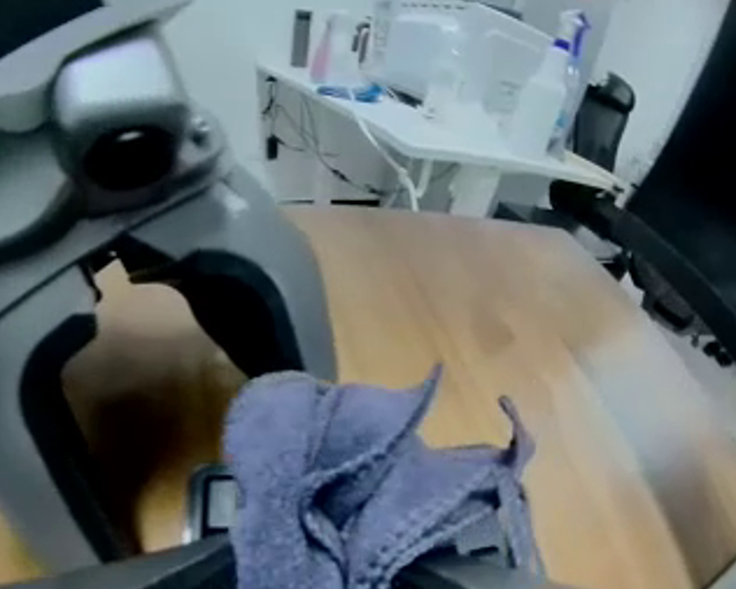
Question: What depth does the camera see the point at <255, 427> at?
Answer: Roughly 0.085 m from the viewpoint.

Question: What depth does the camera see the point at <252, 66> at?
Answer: Roughly 1.337 m from the viewpoint.

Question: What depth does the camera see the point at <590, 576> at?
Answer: Roughly 0.128 m from the viewpoint.

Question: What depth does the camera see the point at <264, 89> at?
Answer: Roughly 1.405 m from the viewpoint.

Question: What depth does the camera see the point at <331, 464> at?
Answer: Roughly 0.081 m from the viewpoint.

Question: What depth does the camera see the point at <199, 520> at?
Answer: Roughly 0.101 m from the viewpoint.

